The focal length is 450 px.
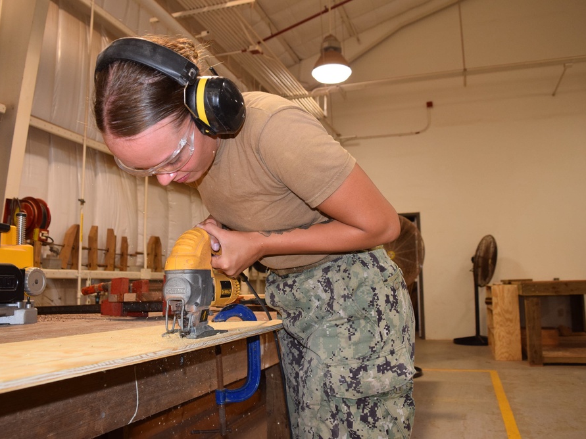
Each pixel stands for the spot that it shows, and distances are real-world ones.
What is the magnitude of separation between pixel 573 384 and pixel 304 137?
410 centimetres

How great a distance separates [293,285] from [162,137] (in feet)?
1.86

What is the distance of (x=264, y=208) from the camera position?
46.9 inches

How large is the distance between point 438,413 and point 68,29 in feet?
14.4

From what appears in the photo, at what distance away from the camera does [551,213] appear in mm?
7175

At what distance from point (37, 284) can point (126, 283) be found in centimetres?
49

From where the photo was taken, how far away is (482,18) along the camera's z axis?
7760 mm

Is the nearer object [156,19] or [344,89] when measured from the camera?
[156,19]

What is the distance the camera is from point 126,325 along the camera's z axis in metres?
1.50

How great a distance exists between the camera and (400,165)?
26.4 feet

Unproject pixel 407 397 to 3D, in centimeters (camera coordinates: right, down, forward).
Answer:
(31, 49, 125)

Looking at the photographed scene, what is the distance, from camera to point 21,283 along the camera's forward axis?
150 cm

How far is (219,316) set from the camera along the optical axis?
159cm

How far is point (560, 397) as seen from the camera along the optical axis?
355 centimetres

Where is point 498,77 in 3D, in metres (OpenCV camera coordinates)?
(3.45, -2.38, 7.67)

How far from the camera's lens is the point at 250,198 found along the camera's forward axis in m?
1.17

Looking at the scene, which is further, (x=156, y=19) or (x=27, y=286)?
(x=156, y=19)

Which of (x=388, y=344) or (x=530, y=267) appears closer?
(x=388, y=344)

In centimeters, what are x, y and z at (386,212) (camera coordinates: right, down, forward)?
(22, -2, 108)

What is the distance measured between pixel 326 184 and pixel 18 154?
2.72 m

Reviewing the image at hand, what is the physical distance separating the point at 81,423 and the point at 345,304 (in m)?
0.68

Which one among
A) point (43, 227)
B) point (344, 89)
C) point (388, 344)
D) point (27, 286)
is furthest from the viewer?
point (344, 89)

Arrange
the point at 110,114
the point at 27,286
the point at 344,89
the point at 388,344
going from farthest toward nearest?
the point at 344,89
the point at 27,286
the point at 388,344
the point at 110,114
